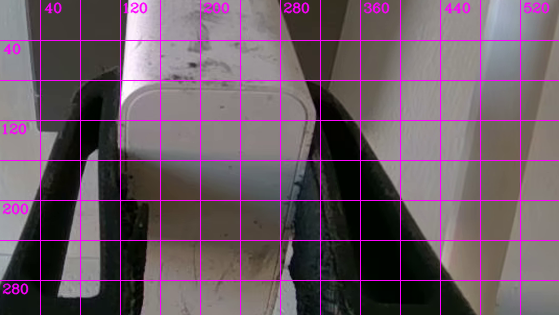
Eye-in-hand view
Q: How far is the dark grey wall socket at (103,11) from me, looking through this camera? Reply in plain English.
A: The camera sees the dark grey wall socket at (103,11) at a depth of 18.6 centimetres.
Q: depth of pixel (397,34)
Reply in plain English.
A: Along the camera's viewing axis, pixel (397,34) is 21.6 centimetres out.
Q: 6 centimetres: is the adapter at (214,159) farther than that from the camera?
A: Yes.
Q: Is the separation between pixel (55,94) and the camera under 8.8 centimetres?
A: No.
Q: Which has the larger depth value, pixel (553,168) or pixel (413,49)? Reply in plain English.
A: Measured from the camera, the farther of pixel (553,168) and pixel (413,49) is pixel (553,168).
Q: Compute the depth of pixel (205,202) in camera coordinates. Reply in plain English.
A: Measured from the camera, pixel (205,202) is 11.1 centimetres away.
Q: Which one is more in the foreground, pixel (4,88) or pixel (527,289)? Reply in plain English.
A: For pixel (4,88) versus pixel (527,289), closer to the camera is pixel (4,88).
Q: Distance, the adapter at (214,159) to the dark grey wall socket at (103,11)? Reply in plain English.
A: The real-world distance between the adapter at (214,159) and the dark grey wall socket at (103,11) is approximately 9.8 centimetres.
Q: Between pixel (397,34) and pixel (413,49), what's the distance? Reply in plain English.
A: The actual distance between pixel (397,34) and pixel (413,49) is close to 0.8 centimetres.
